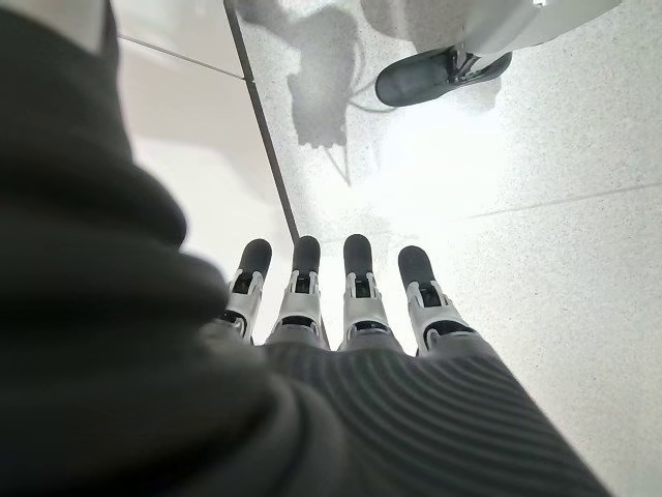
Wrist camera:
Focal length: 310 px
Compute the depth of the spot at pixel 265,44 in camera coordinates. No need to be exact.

49 centimetres.

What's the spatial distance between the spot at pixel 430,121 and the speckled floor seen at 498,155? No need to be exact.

They're about 11 centimetres apart.

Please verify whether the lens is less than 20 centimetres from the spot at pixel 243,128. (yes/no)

no

